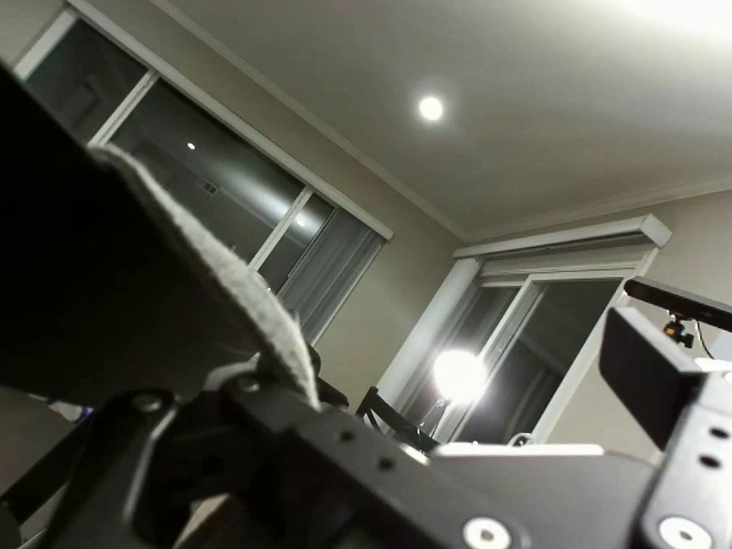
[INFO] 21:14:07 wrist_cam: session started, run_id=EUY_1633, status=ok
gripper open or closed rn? looks open
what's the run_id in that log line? The run_id is EUY_1633.
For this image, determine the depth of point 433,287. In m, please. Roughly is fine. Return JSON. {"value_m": 4.7}
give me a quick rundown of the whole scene Tilted view looking up into a room with beige walls and a pale ceiling, with dark windows on the left and a white-framed glass door toward the right. A bright lamp glows in front of the door and a round recessed light is on overhead. Dark gripper parts fill the bottom of the frame, and something dark with a pale fuzzy edge blocks much of the left side.
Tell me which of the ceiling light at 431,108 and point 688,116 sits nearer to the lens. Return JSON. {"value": "point 688,116"}
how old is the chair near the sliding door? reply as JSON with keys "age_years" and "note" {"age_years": null, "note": "can't tell the chair's age from a photo"}
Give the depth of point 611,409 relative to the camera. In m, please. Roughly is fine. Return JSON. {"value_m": 2.2}
